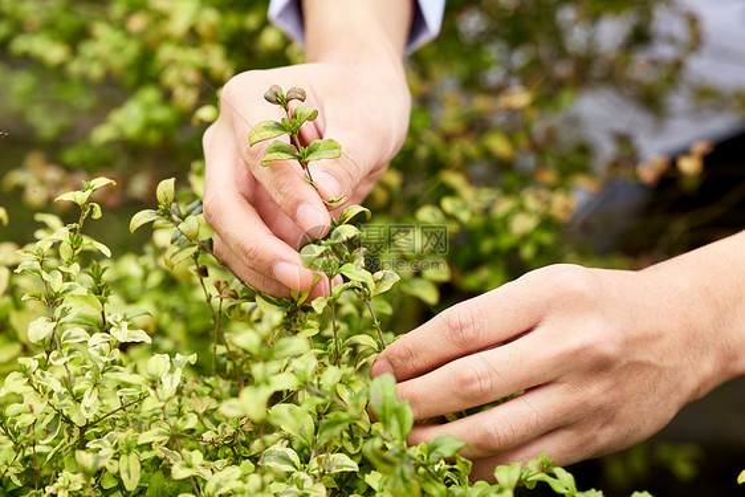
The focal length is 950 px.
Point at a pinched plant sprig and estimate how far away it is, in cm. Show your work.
Pixel: (293, 135)
Edges: (265, 93), (340, 204)
Size in the image = √((340 - 265)² + (204 - 93)²) = 134 px
Actual size ≈ 6.2 cm
Depth = focal length × actual size / size in the image = 950 × 6.2 / 134 = 44.0 cm
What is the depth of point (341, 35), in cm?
63.1
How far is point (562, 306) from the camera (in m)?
0.463
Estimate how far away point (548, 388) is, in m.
0.463
